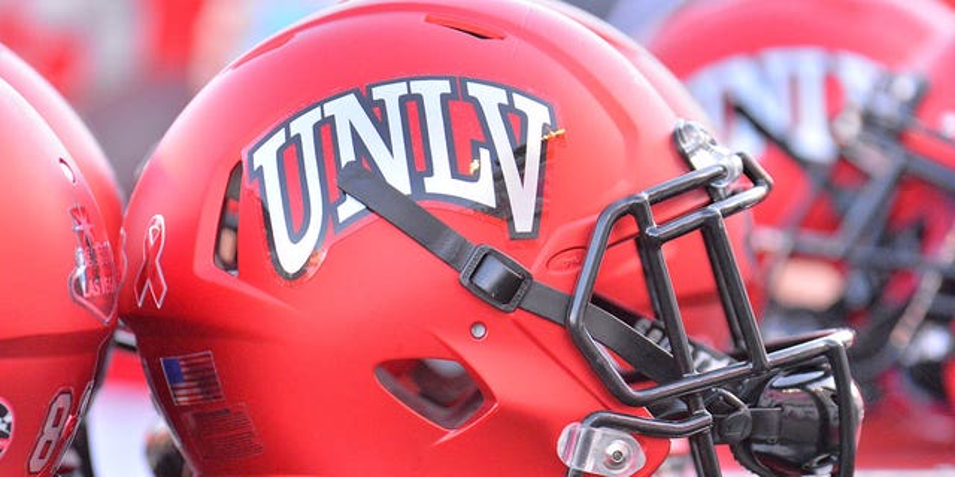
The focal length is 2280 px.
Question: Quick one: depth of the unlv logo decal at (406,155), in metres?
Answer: ~1.076 m

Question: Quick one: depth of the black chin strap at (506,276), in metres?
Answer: ~1.071 m

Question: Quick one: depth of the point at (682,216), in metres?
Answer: ~1.098 m

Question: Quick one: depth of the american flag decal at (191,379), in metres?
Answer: ~1.116 m

